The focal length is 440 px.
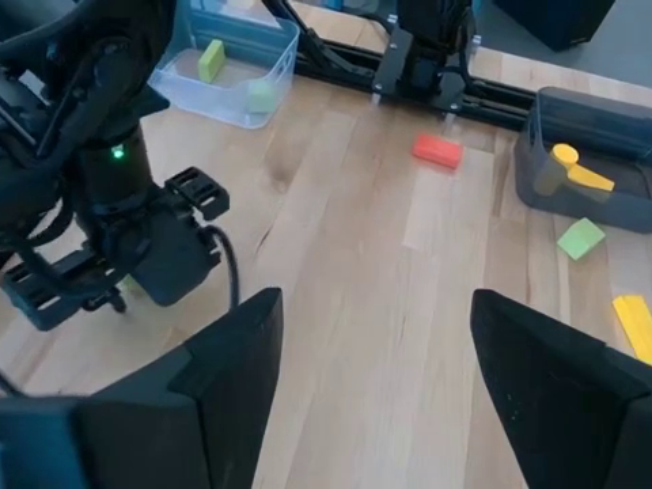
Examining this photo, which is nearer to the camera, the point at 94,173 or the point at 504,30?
the point at 94,173

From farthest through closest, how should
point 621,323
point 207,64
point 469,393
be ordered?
point 207,64 → point 621,323 → point 469,393

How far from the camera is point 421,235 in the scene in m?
0.502

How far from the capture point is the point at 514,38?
7.361 feet

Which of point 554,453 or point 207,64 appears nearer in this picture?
point 554,453

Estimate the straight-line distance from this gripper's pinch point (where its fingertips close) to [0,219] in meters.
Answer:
0.234

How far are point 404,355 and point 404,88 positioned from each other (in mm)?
375

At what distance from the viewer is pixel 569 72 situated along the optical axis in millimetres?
714

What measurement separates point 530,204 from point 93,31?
0.493 metres

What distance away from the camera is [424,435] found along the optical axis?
38.2cm

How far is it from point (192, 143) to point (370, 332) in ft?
1.050

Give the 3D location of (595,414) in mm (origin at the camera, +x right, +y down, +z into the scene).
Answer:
(39, 25, 63)

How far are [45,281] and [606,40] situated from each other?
2881 millimetres

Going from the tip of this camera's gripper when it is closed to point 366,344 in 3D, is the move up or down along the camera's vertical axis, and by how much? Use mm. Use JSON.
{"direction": "down", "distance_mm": 78}

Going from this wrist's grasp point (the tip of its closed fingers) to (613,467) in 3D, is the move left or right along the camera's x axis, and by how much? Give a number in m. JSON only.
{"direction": "right", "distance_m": 0.029}

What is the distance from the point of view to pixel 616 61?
2.216 metres

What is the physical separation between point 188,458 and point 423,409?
0.370 m

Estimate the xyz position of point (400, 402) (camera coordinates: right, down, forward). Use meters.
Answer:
(0.067, 0.142, 0.396)

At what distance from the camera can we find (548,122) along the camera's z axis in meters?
0.584

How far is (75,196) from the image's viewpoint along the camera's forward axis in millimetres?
284

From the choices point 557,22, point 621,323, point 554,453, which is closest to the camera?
point 554,453

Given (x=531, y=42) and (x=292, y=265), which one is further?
(x=531, y=42)

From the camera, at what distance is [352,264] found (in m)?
0.473

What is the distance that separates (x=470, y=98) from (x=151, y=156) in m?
0.441

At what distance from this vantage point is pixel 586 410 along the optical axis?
65mm

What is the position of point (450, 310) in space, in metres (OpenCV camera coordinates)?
(0.128, 0.068, 0.453)

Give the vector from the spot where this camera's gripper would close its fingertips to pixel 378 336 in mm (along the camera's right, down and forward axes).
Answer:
(40, 71, 321)
